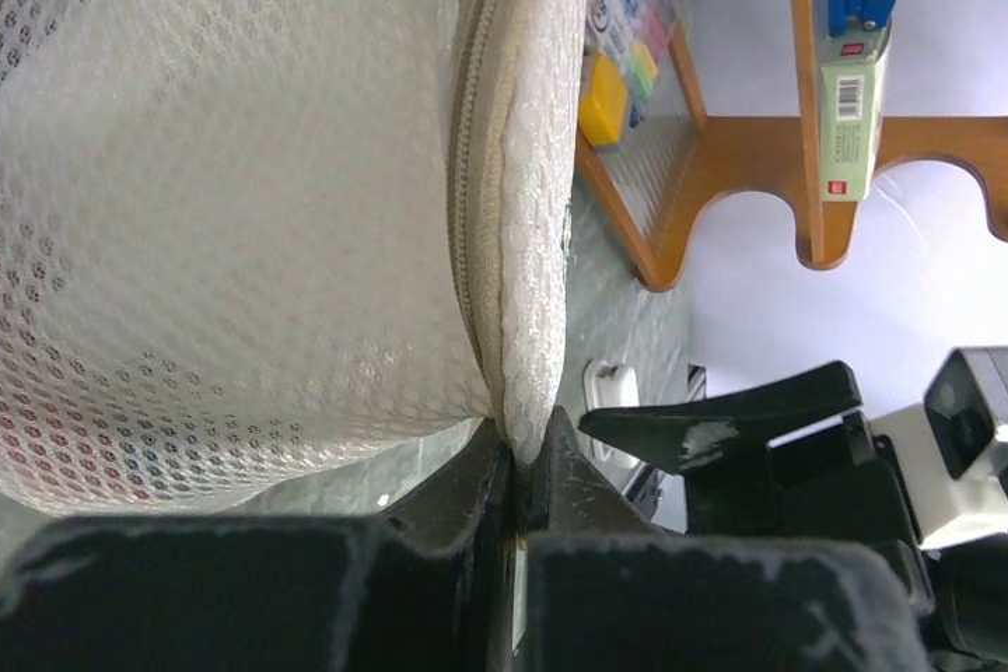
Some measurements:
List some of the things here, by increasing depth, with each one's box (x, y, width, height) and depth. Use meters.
- green cardboard box: [818, 21, 72, 181], 0.361 m
- yellow box: [578, 52, 51, 95], 0.374 m

